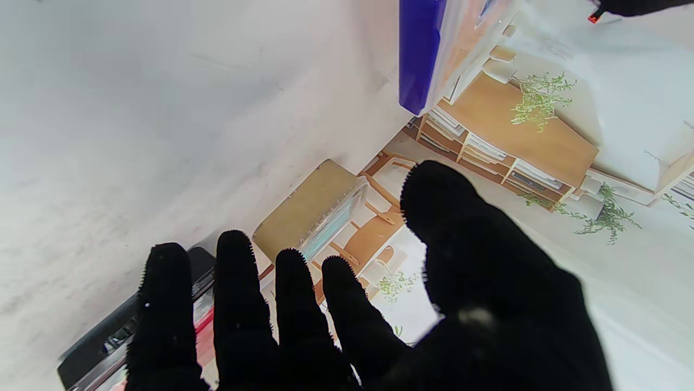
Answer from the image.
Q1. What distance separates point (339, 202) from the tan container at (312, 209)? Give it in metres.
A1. 0.034

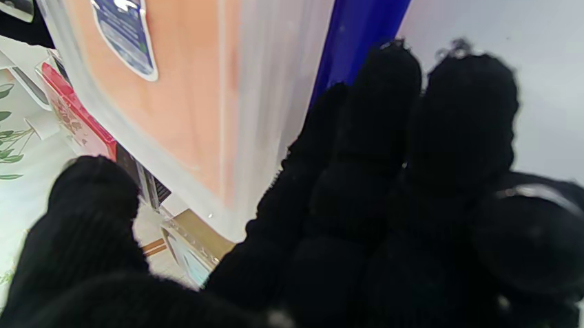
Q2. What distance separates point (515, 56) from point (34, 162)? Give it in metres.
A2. 0.792

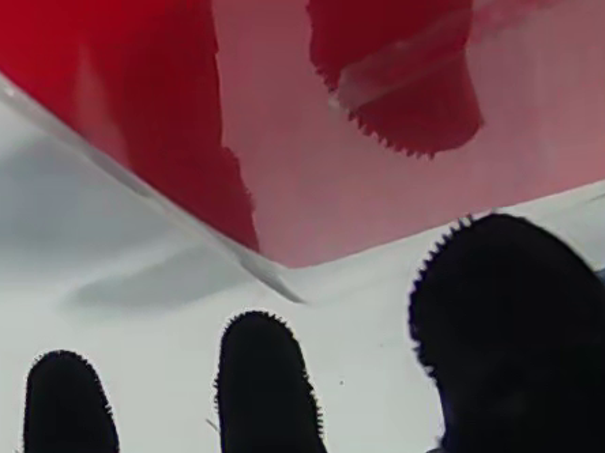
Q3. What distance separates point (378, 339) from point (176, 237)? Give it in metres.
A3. 0.106

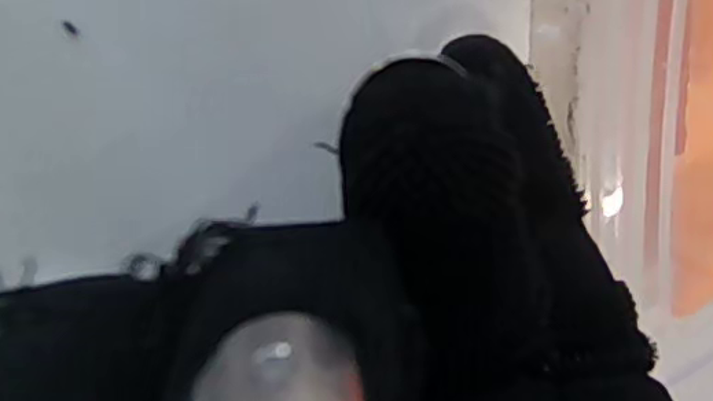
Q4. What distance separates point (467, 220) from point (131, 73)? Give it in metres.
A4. 0.048

